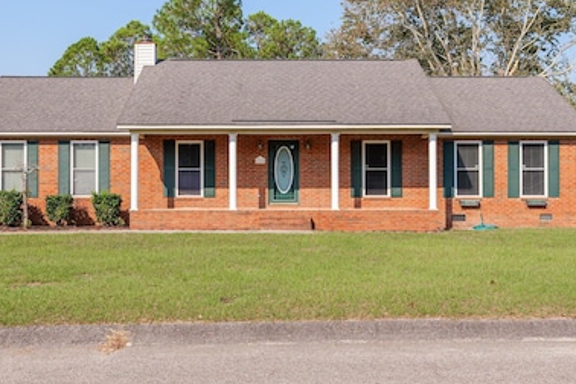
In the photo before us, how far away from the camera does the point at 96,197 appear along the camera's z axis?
2068 centimetres

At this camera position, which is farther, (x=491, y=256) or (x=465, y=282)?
(x=491, y=256)

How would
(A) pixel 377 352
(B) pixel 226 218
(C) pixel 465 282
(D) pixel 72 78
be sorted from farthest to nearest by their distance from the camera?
1. (D) pixel 72 78
2. (B) pixel 226 218
3. (C) pixel 465 282
4. (A) pixel 377 352

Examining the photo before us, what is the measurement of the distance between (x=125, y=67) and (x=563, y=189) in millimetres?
34303

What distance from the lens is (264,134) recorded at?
21.2 meters

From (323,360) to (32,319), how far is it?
320cm

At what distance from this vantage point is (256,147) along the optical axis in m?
21.3

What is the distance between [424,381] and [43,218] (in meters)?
18.2

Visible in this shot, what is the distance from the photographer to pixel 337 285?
914cm

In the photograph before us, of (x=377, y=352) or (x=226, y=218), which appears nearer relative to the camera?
(x=377, y=352)

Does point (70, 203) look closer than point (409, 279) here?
No

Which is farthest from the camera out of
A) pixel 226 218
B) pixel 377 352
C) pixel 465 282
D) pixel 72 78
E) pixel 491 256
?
pixel 72 78

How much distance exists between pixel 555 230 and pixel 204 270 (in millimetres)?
12284

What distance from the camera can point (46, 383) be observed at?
18.0ft

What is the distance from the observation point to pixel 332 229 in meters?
19.3

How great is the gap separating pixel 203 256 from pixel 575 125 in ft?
46.9

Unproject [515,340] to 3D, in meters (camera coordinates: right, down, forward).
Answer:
(2.33, 1.52, 7.04)

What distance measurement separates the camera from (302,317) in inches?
290

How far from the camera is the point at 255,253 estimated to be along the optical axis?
12.9 metres

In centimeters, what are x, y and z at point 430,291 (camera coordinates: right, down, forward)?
(179, 125, 864)

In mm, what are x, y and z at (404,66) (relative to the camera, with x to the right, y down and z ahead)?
(4216, -4557, 24694)

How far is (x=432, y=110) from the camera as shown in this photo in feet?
68.0

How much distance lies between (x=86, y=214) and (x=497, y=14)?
2894 cm
